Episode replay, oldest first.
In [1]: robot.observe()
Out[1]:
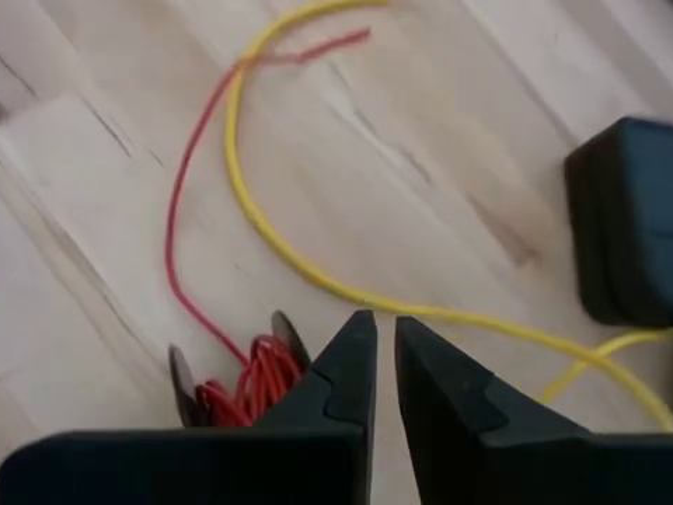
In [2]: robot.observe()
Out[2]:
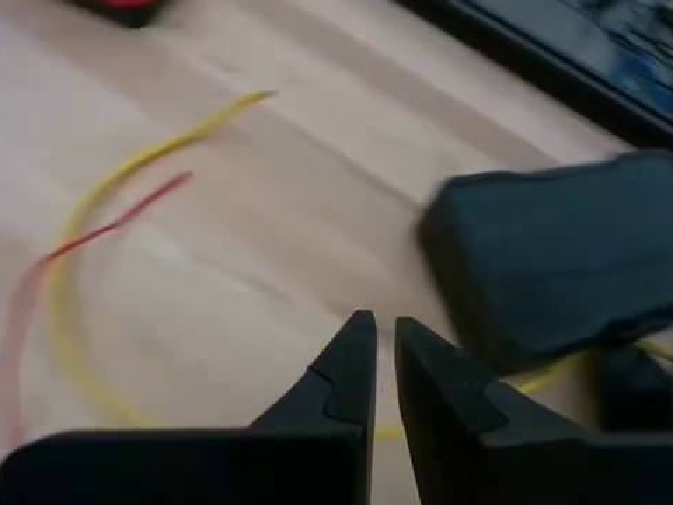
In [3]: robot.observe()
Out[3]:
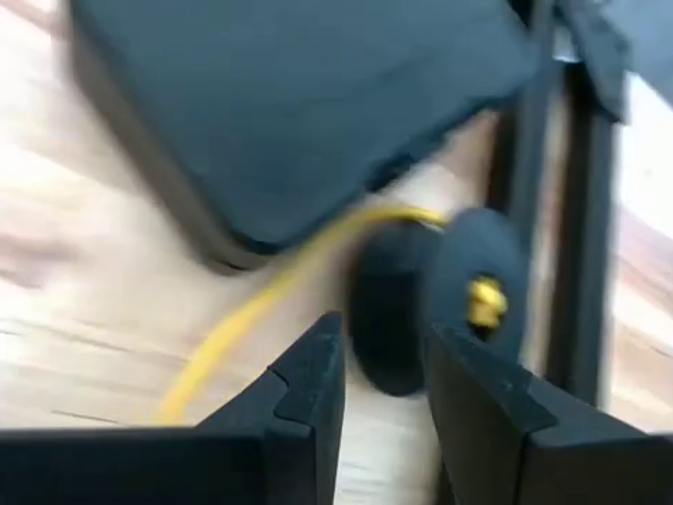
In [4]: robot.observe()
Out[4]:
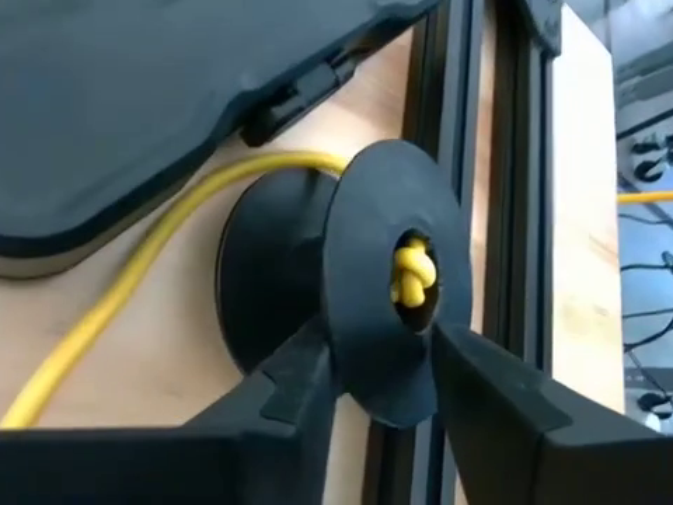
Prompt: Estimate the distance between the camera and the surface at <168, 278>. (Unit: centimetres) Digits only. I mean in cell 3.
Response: 14.2

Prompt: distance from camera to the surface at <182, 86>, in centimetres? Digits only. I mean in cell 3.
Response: 11.6

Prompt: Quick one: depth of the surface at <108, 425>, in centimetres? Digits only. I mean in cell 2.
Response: 17.2

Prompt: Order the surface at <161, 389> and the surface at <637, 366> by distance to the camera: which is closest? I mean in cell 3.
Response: surface at <161, 389>

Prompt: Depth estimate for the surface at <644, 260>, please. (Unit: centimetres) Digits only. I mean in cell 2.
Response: 20.5

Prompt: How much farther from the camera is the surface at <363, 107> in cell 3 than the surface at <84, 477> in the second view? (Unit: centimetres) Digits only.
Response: 10.4

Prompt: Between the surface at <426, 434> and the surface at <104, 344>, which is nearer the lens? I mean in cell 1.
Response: surface at <426, 434>

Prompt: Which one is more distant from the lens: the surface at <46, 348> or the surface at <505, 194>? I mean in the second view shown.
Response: surface at <505, 194>

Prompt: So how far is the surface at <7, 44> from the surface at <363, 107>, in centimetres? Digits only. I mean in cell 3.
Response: 10.5

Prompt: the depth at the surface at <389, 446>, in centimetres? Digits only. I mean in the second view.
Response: 18.7

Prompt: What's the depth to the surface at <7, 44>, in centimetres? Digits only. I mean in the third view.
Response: 13.2

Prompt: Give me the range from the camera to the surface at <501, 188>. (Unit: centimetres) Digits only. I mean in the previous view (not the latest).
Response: 20.6

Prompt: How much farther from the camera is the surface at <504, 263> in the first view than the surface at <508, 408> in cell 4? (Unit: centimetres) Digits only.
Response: 13.9

